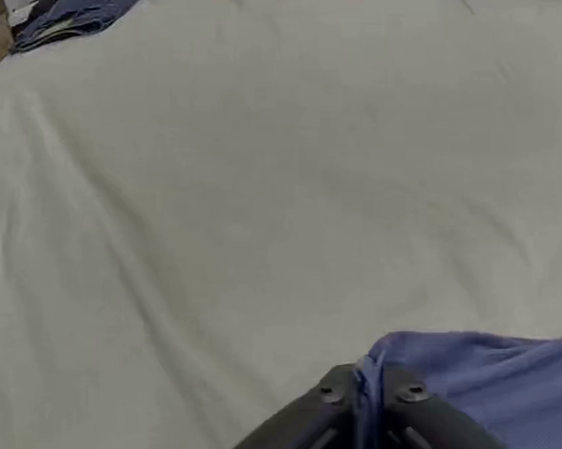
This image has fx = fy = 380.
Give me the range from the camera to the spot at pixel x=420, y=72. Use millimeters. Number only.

381

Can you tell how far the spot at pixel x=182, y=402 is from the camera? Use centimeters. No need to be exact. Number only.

19

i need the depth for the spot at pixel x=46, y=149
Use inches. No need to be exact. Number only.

15

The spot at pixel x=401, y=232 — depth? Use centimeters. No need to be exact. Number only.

24

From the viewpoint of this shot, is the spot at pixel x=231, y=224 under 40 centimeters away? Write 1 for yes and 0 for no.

1

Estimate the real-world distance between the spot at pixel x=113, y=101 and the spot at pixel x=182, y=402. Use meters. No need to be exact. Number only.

0.36

